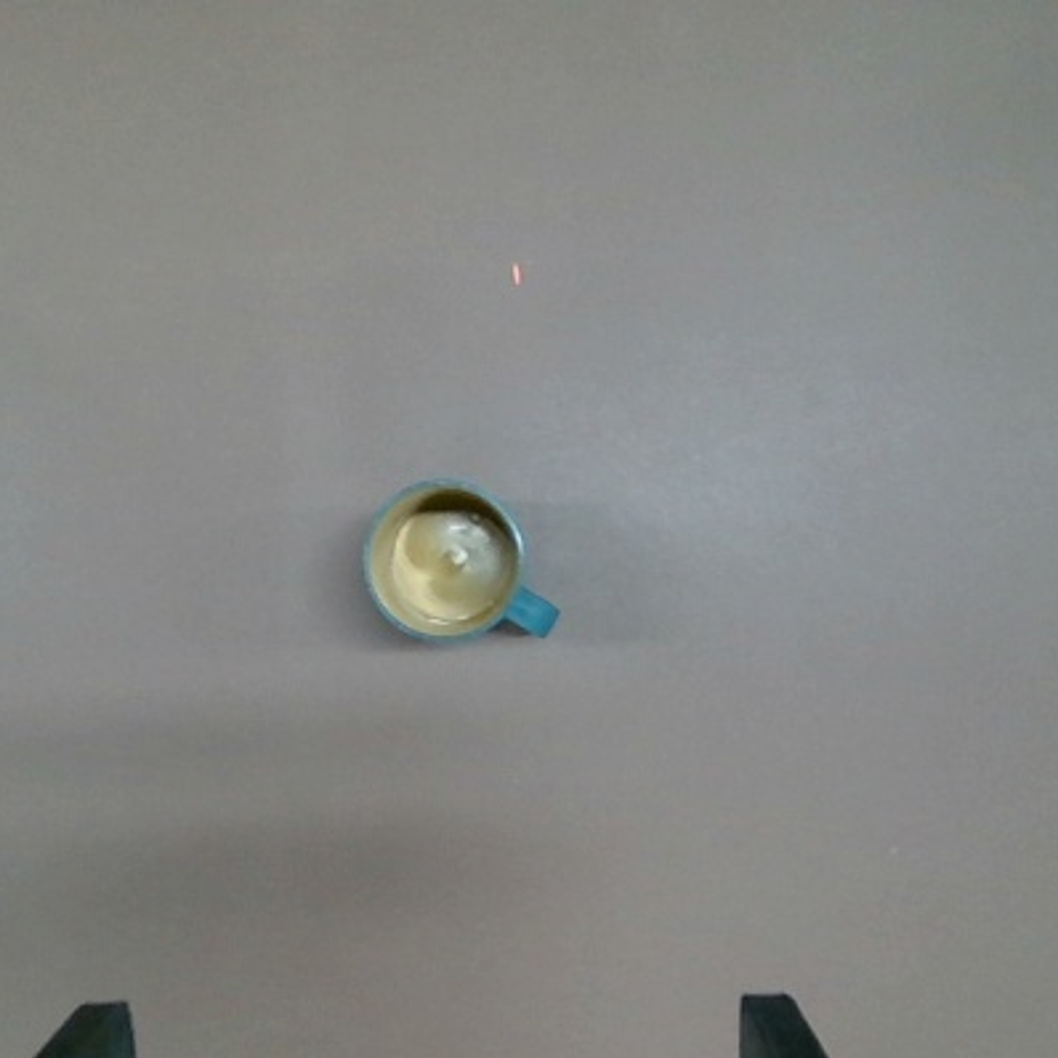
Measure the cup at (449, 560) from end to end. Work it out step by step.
Physical size ≈ 9.2 cm
Edges: (364, 565), (524, 556)
Size in the image = sqrt((524 - 364)^2 + (565 - 556)^2) = 160 px
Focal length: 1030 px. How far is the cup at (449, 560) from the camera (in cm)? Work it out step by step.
Depth = focal length * physical size / size in the image = 1030 * 9.2 / 160 = 59.2 cm
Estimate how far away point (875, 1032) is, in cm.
63.5
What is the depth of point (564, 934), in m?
0.63
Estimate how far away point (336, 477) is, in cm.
61.6
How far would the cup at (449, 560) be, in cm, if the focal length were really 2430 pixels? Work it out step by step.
Depth = focal length * physical size / size in the image = 2430 * 9.2 / 160 = 139.7 cm
